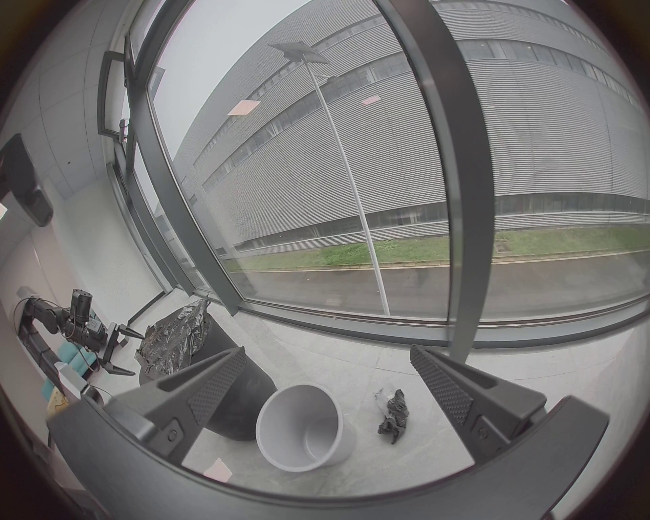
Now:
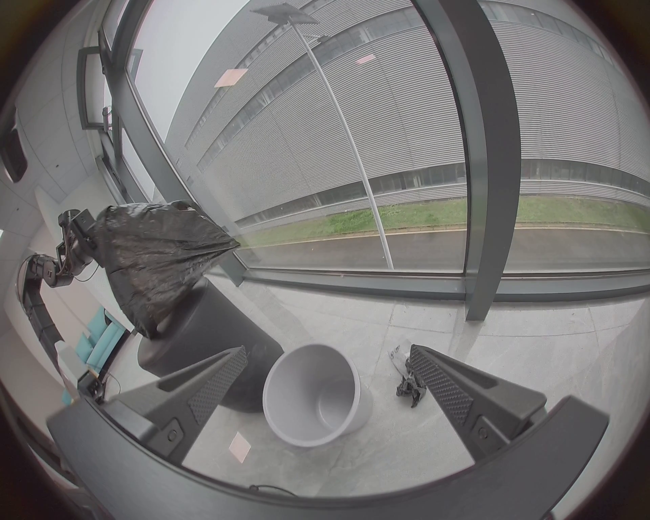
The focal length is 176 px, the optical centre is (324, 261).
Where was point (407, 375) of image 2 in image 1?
[388, 415]
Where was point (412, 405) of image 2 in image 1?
[392, 442]
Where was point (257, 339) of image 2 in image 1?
[252, 374]
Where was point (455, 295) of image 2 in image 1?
[438, 342]
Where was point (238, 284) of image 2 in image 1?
[233, 314]
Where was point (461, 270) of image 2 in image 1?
[445, 317]
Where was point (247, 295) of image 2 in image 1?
[242, 326]
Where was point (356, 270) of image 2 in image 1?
[347, 314]
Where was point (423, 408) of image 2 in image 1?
[402, 445]
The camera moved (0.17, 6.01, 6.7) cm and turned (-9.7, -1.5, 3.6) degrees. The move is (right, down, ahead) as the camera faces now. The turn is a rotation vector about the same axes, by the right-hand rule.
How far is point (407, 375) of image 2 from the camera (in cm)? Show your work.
Match in image 1: (388, 415)
Lens distortion: too large to triangulate
Depth ≈ 40.1 cm
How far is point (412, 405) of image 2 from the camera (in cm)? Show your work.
Match in image 1: (392, 442)
Lens distortion: too large to triangulate
Depth ≈ 35.9 cm
